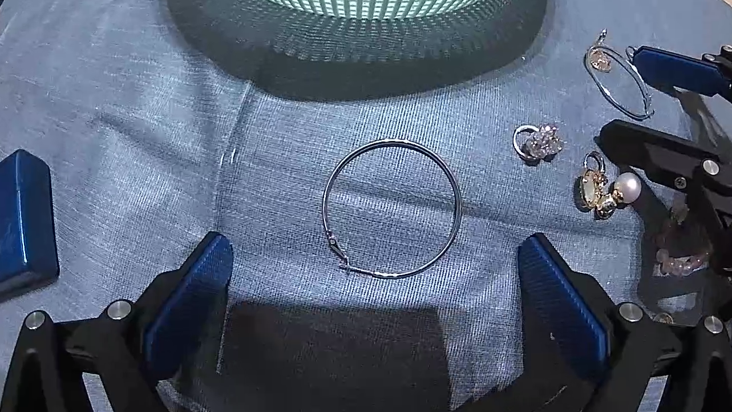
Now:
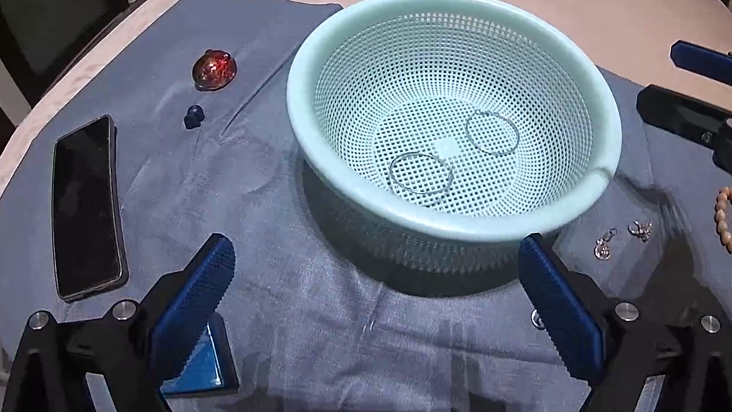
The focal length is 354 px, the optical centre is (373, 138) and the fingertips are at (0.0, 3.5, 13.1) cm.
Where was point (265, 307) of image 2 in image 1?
[92, 140]
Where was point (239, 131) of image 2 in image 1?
out of view
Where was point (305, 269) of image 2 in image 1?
[147, 78]
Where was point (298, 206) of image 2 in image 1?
[155, 4]
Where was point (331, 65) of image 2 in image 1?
out of view
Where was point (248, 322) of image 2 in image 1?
[71, 166]
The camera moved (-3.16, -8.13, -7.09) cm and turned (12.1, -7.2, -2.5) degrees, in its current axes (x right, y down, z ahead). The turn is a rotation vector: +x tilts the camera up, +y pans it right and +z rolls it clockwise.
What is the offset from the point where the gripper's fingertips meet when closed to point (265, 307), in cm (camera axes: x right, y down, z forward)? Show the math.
In image 1: (92, 140)
Lens distortion: too large to triangulate
Depth ≈ 18.6 cm
Right of the camera ≈ -6.4 cm
Down from the camera ≈ 10.1 cm
Offset = (right, down, depth) − fingertips = (-6.4, 10.1, 18.6) − (0.0, 3.5, 13.1) = (-6.4, 6.6, 5.5) cm
Between the fingers? no
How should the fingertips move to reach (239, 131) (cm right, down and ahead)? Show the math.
In image 1: out of view, so can't triangulate
Depth ≈ 27.1 cm
Right of the camera ≈ -10.8 cm
Down from the camera ≈ -0.5 cm
Offset = (right, down, depth) − fingertips = (-10.8, -0.5, 27.1) − (0.0, 3.5, 13.1) = (-10.8, -4.0, 14.0) cm
Between the fingers? no
